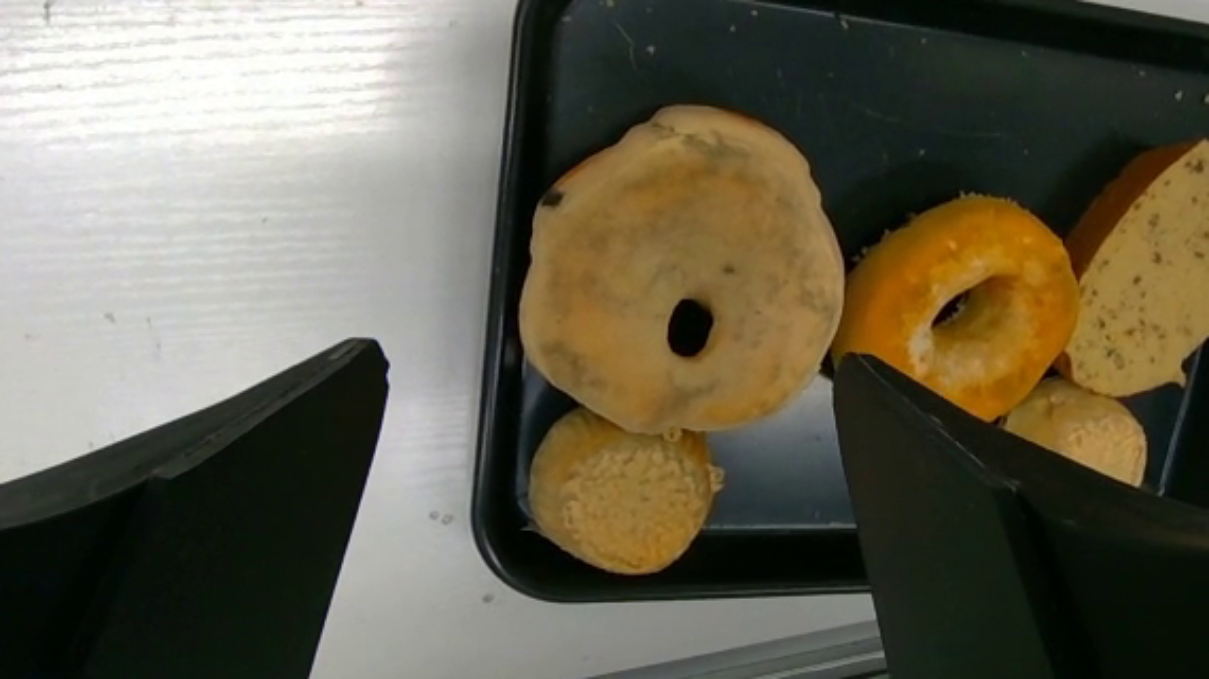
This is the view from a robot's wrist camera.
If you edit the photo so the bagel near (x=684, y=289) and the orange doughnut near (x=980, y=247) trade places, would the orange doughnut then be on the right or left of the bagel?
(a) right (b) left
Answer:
(b)
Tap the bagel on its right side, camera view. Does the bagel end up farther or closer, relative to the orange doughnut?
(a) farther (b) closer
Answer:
(a)
